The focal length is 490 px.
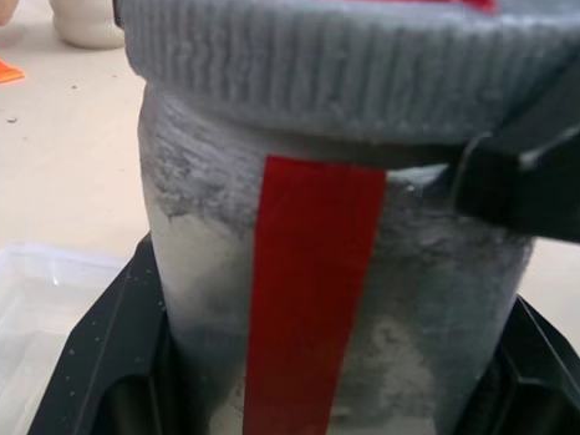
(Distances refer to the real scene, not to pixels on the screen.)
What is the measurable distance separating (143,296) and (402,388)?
1.40 inches

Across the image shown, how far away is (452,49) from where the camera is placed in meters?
0.045

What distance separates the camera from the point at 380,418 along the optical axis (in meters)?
0.059

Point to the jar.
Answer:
[196, 236]

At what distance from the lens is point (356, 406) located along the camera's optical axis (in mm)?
58

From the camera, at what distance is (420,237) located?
54mm

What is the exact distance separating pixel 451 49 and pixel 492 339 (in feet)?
0.114

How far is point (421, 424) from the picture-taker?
6.2cm

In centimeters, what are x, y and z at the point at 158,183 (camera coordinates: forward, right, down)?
(5.7, -1.5, -0.4)

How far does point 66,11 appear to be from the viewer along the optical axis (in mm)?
453

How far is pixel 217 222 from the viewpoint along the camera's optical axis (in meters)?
0.055

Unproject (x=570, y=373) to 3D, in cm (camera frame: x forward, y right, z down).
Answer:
(6.2, 3.4, 1.9)

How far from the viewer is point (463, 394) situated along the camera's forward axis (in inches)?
2.47

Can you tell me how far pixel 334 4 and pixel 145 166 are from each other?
2.9 centimetres
